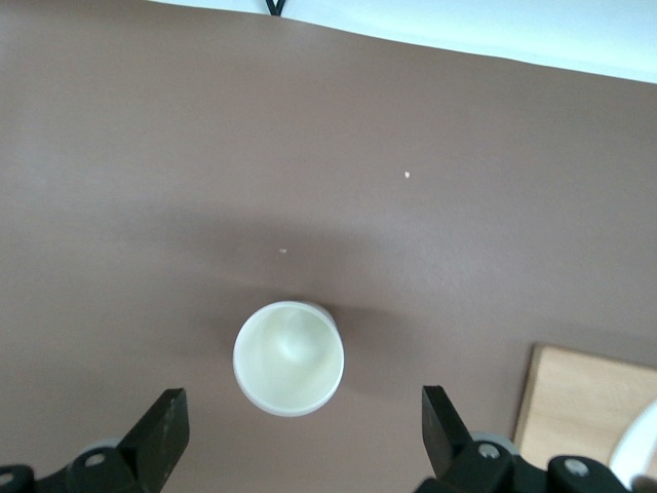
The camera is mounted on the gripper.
How far forward until the jaws are level with the white cup?
[A] 18 cm
[B] 55 cm
[C] 10 cm
[D] 31 cm
A
Align with the white cup: left or right?
[A] left
[B] right
A
